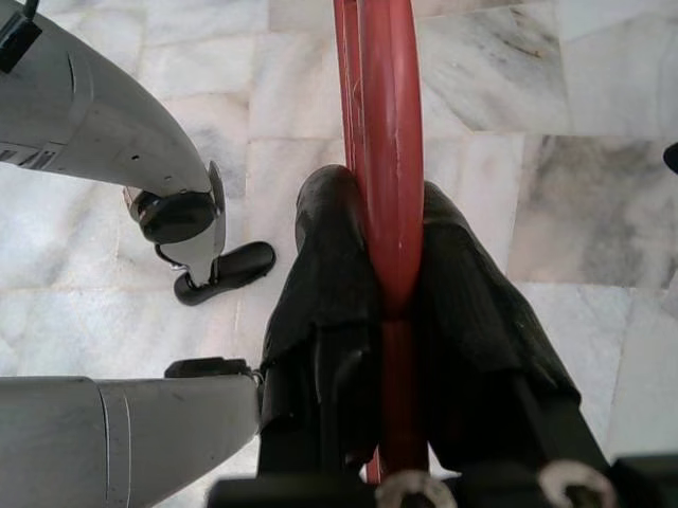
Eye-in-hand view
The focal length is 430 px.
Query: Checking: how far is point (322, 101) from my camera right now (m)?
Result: It's roughly 0.884 m from the lens.
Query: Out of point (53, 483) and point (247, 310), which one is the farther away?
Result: The farther one is point (247, 310).
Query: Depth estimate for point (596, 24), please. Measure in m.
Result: It's 0.936 m away.
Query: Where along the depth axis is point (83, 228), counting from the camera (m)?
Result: Roughly 0.819 m from the viewpoint.
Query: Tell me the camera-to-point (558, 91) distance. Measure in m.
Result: Close to 0.890 m.
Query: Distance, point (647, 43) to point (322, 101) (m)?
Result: 0.704 m or so.
